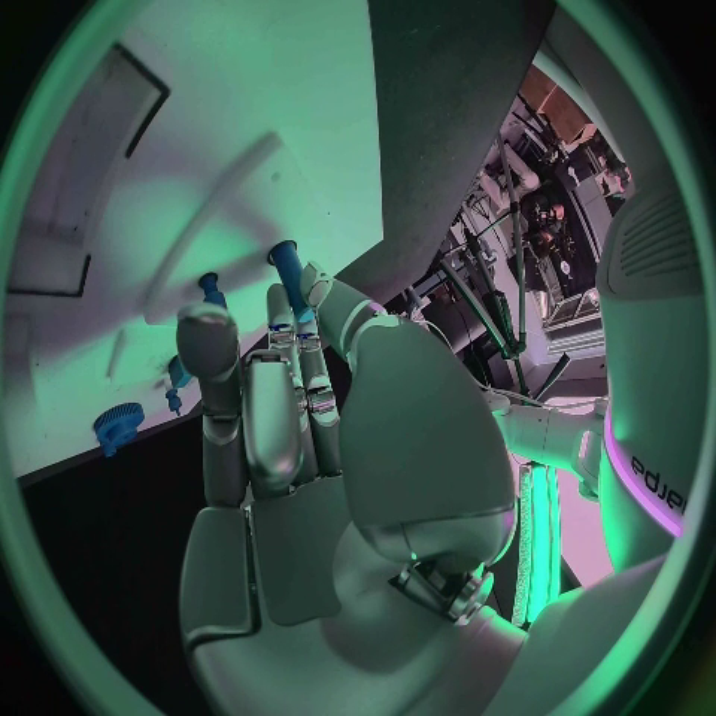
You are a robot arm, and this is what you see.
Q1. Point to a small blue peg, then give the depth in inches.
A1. (287, 269), 4.6 inches

